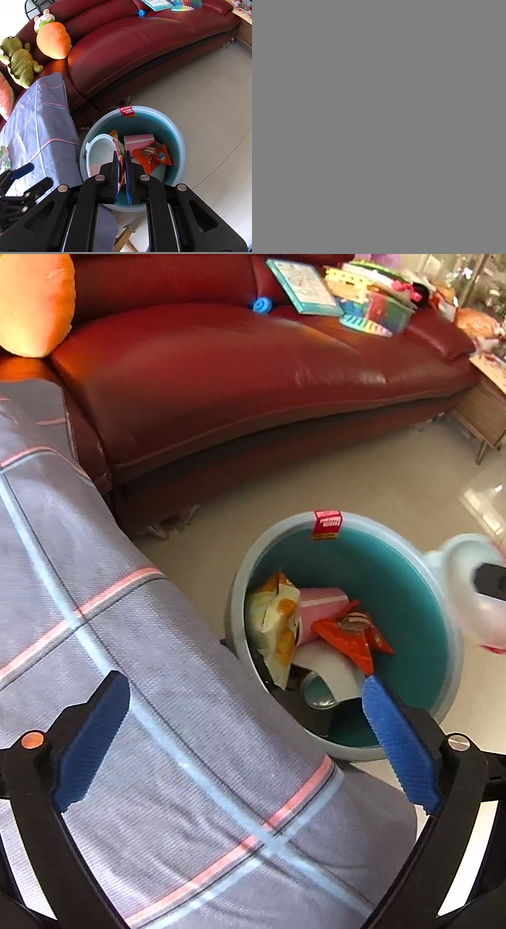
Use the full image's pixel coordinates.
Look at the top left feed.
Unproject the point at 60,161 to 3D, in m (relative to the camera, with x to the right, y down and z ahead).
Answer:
(-0.140, 0.076, 0.219)

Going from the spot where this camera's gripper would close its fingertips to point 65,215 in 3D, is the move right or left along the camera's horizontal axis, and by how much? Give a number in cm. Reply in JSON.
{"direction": "left", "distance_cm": 3.0}

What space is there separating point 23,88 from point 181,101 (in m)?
1.221

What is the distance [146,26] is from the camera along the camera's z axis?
0.454 metres

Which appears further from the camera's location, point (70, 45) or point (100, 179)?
point (70, 45)

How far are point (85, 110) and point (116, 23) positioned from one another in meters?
0.648

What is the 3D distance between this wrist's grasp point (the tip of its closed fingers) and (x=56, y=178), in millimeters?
166

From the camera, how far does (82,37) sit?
0.670 metres

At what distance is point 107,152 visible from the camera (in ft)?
0.418

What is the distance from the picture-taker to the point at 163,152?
0.309 m

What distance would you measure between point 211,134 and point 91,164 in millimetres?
700

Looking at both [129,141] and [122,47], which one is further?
[122,47]

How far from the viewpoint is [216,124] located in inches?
22.71

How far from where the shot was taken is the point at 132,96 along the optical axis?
823 millimetres

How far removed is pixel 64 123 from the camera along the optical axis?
323 millimetres

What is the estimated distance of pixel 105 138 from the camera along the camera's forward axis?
0.121m

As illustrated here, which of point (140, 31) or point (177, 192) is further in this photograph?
point (140, 31)

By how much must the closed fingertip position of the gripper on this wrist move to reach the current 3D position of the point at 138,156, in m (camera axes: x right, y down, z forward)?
(0.038, 0.045, 0.175)

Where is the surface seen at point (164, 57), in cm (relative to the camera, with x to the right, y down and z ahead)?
(21.2, -36.6, 53.8)

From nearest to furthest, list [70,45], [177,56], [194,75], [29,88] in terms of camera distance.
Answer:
[29,88], [177,56], [70,45], [194,75]

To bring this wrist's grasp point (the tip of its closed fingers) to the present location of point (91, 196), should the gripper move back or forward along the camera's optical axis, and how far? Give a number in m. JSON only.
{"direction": "back", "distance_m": 0.070}

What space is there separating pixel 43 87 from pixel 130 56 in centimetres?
39.3

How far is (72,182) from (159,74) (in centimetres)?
67.4

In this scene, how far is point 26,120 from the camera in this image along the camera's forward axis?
32.6cm

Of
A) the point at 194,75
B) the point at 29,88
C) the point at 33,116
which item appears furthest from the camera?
the point at 194,75

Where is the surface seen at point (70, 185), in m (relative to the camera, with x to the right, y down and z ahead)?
(-0.107, 0.116, 0.193)

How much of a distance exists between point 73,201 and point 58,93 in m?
0.458
